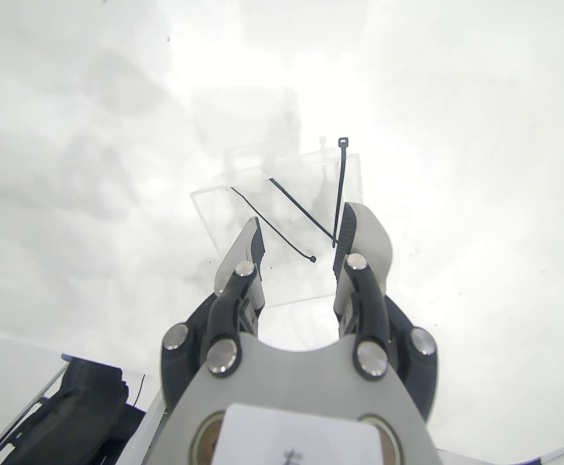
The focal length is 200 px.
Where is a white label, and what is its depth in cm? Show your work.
Location: (255, 435)
Edges: (220, 434), (379, 434)
Apparent span = 379 − 220 = 159 px
Actual span ≈ 3.8 cm
Depth = focal length × actual span ÷ apparent span = 200 × 3.8 ÷ 159 = 4.8 cm
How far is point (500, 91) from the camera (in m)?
0.127
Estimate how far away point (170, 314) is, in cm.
19.1
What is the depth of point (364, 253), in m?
0.088
